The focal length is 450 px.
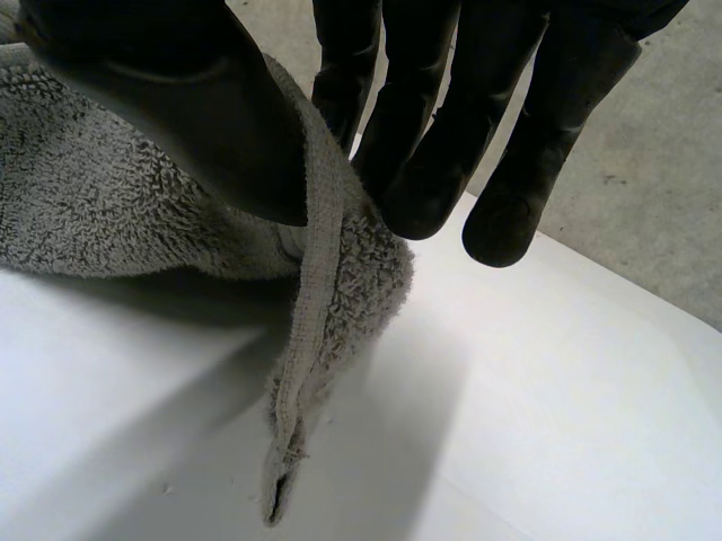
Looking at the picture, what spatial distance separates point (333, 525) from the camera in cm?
13.1

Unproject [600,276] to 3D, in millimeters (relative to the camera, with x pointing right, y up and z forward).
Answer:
(304, -12, 551)

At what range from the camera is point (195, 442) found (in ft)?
0.442

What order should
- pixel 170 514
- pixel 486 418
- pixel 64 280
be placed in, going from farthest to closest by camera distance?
pixel 486 418
pixel 64 280
pixel 170 514

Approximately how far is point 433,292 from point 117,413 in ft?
0.661

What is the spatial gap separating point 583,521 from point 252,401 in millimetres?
139

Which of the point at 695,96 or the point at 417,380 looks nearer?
the point at 417,380

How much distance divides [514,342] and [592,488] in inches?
3.95

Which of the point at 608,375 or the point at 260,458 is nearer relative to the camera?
the point at 260,458

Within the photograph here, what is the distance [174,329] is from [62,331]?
36mm

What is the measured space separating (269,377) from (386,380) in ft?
0.190

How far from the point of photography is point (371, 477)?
0.494 feet

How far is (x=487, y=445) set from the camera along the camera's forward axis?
188 millimetres

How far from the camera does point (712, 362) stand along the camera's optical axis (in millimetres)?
440

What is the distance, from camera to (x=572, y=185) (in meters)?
0.608

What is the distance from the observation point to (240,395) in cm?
15.6

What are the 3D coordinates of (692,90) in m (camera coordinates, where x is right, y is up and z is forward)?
(0.402, 0.212, 0.528)

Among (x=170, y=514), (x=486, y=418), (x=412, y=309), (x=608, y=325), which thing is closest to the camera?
(x=170, y=514)

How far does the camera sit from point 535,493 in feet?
0.580

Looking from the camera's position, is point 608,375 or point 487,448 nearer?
point 487,448

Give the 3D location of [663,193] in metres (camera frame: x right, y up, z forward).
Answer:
(0.397, 0.095, 0.569)

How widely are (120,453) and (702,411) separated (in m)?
0.374

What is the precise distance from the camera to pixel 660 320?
0.487 m
